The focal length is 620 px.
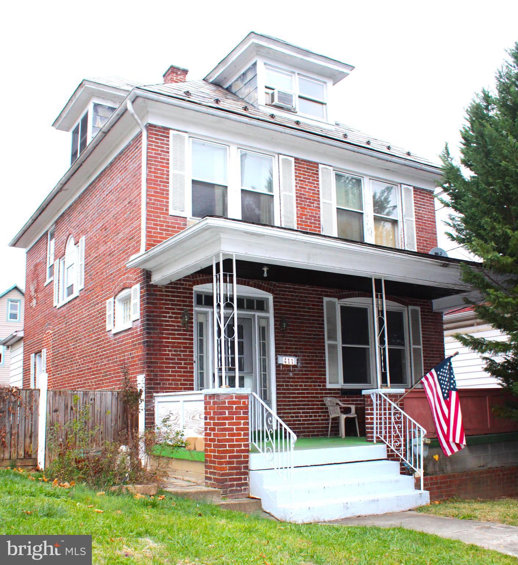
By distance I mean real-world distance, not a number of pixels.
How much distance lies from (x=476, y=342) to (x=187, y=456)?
481 cm

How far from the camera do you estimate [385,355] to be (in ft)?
37.3

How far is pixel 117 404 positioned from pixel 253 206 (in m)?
4.38

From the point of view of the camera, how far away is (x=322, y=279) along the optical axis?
38.0 feet

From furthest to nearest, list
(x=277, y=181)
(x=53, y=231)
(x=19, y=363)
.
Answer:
(x=19, y=363) > (x=53, y=231) > (x=277, y=181)

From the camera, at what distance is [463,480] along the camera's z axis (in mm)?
9828

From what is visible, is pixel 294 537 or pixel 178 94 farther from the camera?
pixel 178 94

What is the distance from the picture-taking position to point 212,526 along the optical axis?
6230mm

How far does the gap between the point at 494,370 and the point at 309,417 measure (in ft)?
11.5

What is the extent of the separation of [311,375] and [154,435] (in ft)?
13.8

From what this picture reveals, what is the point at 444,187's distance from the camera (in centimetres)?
1081

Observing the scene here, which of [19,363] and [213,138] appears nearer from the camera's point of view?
[213,138]

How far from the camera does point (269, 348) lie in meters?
11.7

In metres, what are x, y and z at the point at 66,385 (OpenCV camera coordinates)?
(-4.28, 2.28, 13.81)

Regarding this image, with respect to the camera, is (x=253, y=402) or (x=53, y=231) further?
(x=53, y=231)

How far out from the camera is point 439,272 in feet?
36.7

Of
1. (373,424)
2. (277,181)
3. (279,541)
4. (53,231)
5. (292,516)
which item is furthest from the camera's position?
(53,231)

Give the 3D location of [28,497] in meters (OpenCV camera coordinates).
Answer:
(-2.30, 2.14, 6.21)

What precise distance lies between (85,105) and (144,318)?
7.21 meters

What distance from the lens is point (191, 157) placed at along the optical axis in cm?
1127

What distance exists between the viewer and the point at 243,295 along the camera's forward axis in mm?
11531

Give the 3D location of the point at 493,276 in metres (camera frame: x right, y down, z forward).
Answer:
(4.05, -0.10, 10.76)

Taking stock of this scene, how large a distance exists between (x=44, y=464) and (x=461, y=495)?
6.27 m
